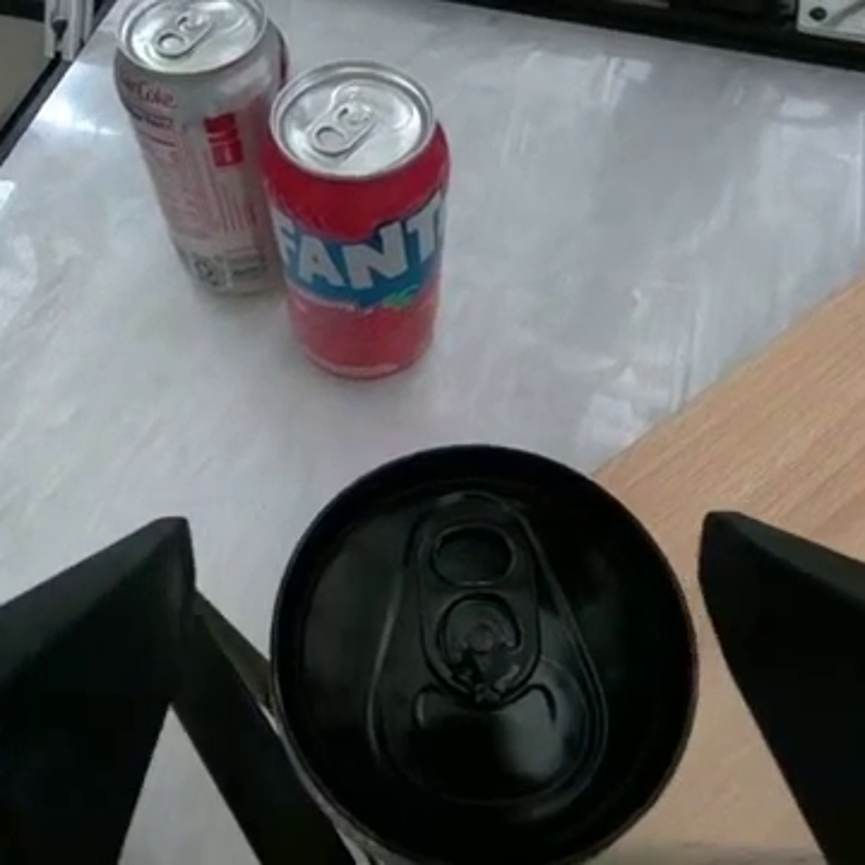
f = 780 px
Question: If the red Fanta can at pixel (356,159) and the silver can at pixel (200,61) traded places, would the red Fanta can at pixel (356,159) then be on the left or right of the silver can at pixel (200,61) in the photo?
Answer: left

Question: If objects were handed over in order from the top of the image to the bottom, which of the dark lid at pixel (484,647) or the red Fanta can at pixel (356,159) would be handed over first?
Answer: the red Fanta can

Question: If the arm drove the camera straight at either of the silver can at pixel (200,61) or the dark lid at pixel (484,647) at the same speed, which would leave less time to stop before impact?
Answer: the dark lid

Question: After img = np.flipud(img), which side of the red Fanta can at pixel (356,159) is the silver can at pixel (200,61) on, right or left?
Answer: left

